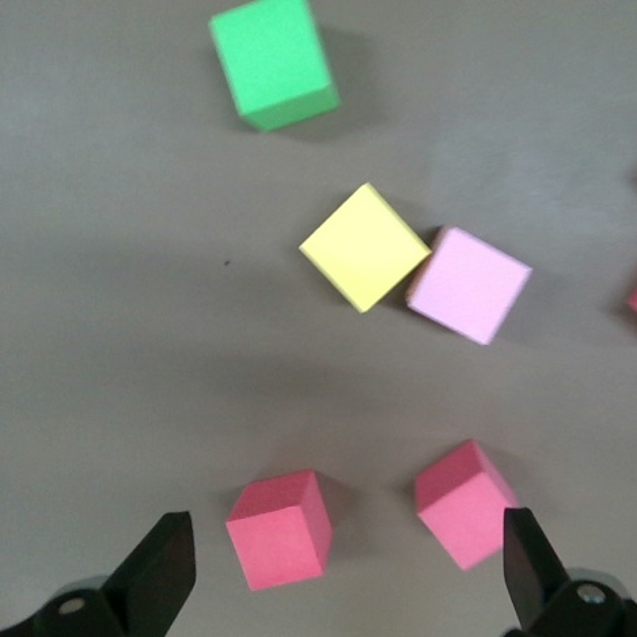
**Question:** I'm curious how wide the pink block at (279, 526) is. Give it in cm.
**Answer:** 7.9 centimetres

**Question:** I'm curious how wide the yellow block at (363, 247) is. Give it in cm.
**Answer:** 6.2 centimetres

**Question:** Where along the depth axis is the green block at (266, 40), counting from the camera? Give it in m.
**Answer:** 0.328 metres

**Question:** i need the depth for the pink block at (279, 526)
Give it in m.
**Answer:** 0.389 metres

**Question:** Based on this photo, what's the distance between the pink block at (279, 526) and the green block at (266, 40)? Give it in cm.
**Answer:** 33.4 centimetres

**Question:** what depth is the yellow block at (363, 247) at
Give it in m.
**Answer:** 0.347 metres

